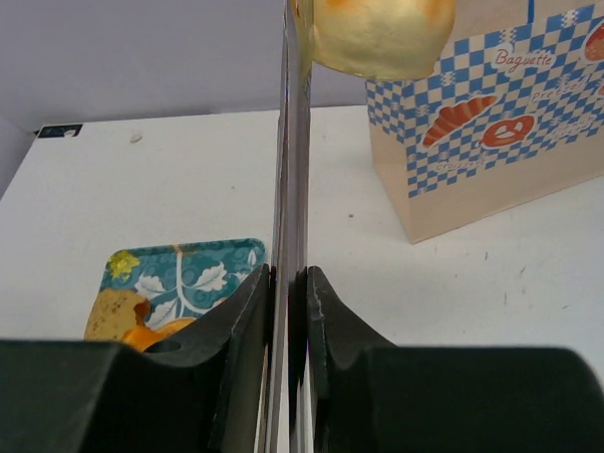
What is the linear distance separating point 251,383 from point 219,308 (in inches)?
0.79

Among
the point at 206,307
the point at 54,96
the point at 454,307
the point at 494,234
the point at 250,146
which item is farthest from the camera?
the point at 54,96

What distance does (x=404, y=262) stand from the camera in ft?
1.727

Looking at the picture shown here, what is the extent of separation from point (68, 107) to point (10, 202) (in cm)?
22.2

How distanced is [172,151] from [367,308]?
0.470 metres

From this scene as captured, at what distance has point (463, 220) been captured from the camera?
20.45 inches

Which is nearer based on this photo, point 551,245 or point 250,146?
point 551,245

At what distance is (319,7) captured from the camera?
155mm

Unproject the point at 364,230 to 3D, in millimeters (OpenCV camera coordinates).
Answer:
(90, 6, 564)

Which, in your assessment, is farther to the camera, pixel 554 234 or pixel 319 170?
pixel 319 170

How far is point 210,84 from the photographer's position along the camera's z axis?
0.711 m

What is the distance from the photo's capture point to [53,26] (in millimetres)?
642

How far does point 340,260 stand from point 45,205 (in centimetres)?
58.4

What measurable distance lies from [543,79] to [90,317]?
62.5 cm

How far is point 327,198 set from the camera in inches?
23.79

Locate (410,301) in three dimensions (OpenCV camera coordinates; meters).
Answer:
(0.139, 0.096, 0.499)

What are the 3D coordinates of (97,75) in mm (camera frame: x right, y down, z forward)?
(-377, -278, 725)

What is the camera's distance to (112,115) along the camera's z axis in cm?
81.5

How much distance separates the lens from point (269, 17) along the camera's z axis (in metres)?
0.582

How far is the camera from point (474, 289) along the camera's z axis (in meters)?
0.487

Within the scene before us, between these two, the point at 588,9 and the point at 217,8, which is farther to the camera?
the point at 217,8

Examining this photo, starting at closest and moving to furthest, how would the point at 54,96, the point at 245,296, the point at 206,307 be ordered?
the point at 245,296 → the point at 206,307 → the point at 54,96

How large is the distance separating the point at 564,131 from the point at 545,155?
3.6 centimetres
